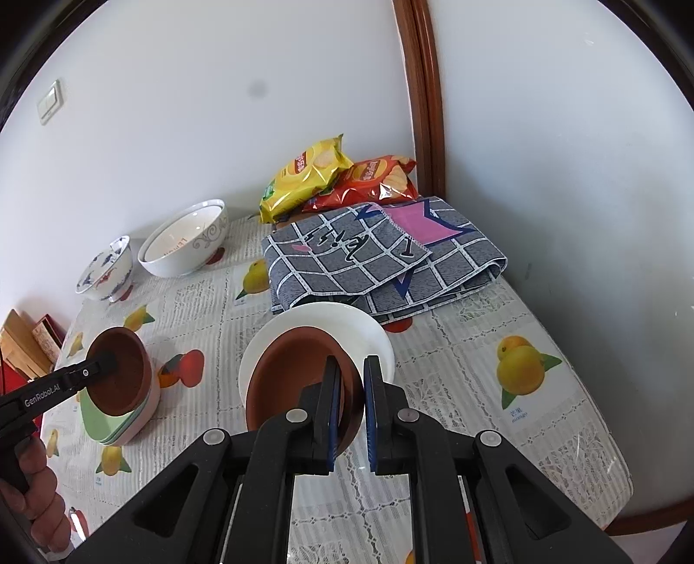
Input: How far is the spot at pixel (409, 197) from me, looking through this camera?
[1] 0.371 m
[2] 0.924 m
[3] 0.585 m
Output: 1
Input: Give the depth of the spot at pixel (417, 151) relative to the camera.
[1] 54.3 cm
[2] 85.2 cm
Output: 1
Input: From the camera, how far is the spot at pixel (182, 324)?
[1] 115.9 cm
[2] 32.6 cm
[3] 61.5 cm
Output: 2
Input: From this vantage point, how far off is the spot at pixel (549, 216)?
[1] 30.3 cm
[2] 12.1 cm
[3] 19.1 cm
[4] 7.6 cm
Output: 1
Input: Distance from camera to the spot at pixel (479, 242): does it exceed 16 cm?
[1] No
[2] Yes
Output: 2
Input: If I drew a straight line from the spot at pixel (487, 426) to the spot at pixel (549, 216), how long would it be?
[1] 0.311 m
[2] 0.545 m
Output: 1
